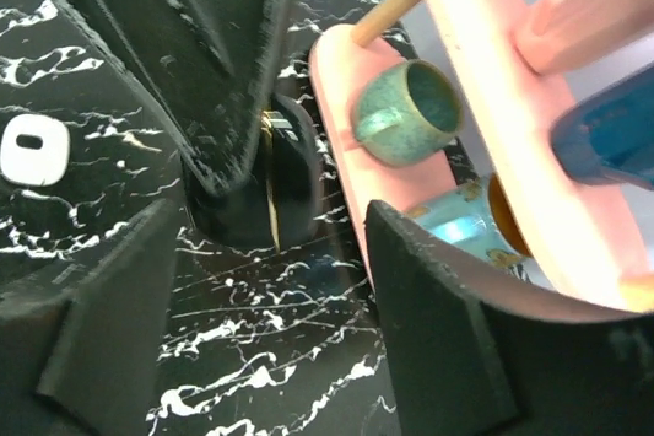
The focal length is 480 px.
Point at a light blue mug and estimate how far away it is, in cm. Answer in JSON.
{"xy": [406, 117], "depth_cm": 47.3}
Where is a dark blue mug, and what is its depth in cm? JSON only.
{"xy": [605, 141], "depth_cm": 37.3}
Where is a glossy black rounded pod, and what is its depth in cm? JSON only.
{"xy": [266, 211], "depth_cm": 15.0}
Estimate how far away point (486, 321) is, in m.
0.065
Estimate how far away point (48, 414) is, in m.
0.069
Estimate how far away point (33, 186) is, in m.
0.358
